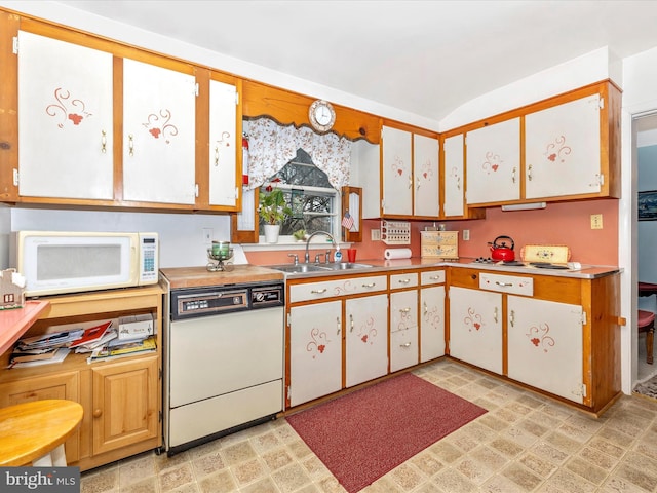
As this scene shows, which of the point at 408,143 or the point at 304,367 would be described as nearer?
the point at 304,367

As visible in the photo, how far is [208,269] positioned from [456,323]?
220 cm

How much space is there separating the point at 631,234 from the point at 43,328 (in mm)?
3997

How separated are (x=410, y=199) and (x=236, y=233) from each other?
172cm

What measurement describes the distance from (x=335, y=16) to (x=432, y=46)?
77cm

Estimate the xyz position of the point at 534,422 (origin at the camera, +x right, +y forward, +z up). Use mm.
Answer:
(1324, 2092, -1132)

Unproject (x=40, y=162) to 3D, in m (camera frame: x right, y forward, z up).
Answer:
(-1.44, 1.63, 0.42)

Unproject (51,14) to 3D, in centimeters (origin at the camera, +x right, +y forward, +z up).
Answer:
(-150, 176, 125)

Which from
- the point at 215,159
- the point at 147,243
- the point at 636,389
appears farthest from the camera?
the point at 636,389

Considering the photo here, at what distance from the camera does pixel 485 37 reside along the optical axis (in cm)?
220

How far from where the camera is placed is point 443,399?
2.39 meters

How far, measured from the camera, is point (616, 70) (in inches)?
94.8

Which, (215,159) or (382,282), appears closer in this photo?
(215,159)

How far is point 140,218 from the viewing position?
2.16 meters

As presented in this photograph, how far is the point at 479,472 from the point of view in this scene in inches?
65.3

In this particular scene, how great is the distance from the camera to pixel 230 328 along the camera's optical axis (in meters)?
1.93

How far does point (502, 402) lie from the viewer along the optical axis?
92.4 inches

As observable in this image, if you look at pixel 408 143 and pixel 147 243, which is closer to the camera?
pixel 147 243

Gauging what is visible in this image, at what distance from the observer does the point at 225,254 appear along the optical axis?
83.4 inches

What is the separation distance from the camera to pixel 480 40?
88.0 inches

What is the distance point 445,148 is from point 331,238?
5.18 ft

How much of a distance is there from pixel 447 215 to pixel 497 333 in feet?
4.25

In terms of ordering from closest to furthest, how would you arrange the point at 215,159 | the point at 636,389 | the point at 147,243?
the point at 147,243 → the point at 215,159 → the point at 636,389
